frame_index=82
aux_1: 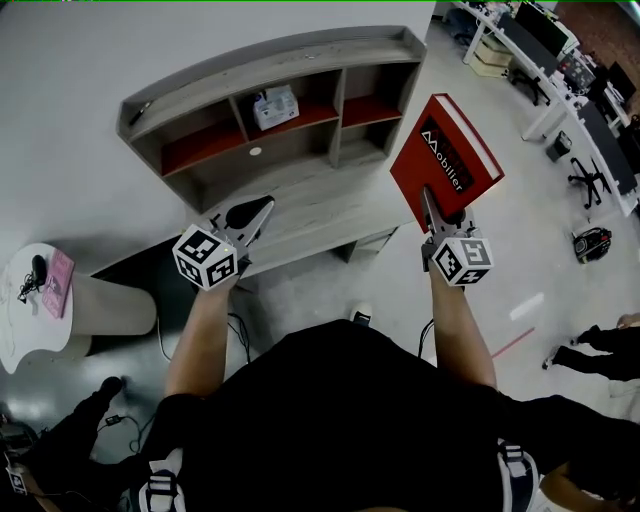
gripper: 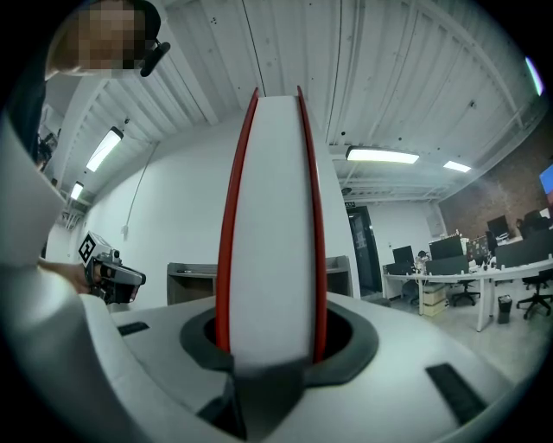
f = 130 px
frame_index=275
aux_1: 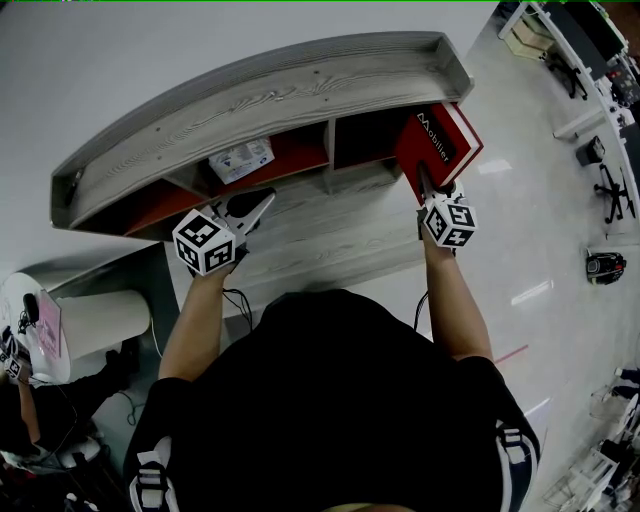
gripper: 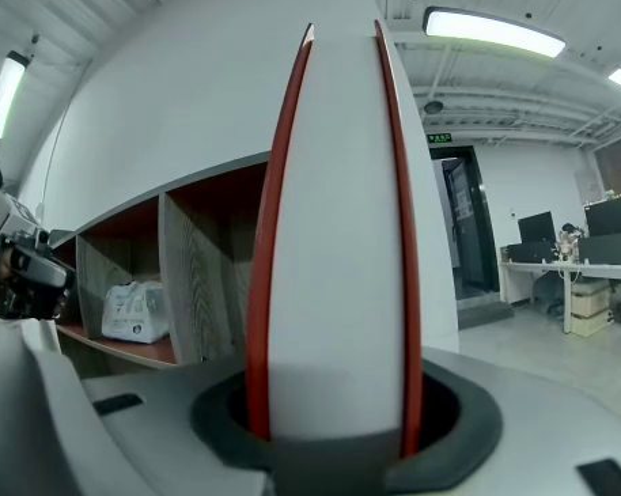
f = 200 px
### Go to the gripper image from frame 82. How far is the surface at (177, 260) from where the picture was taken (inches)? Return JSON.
{"value_in": 28.4}

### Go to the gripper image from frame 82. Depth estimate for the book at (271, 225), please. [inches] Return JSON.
{"value_in": 2.4}

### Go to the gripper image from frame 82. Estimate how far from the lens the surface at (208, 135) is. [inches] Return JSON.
{"value_in": 42.6}

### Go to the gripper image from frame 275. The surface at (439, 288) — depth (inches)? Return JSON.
{"value_in": 10.0}

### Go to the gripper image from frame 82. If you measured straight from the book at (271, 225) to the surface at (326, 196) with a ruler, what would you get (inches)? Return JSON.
{"value_in": 28.5}

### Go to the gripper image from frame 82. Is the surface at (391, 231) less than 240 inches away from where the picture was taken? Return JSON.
{"value": true}

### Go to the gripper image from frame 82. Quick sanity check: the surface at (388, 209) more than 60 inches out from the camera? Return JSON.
{"value": true}

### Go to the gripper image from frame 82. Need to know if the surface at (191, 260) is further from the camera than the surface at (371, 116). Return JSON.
{"value": false}

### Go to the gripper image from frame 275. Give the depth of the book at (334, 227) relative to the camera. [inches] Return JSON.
{"value_in": 2.4}

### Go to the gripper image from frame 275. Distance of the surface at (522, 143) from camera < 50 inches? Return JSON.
{"value": false}

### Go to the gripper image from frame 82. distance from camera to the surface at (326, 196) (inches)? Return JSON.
{"value_in": 27.9}

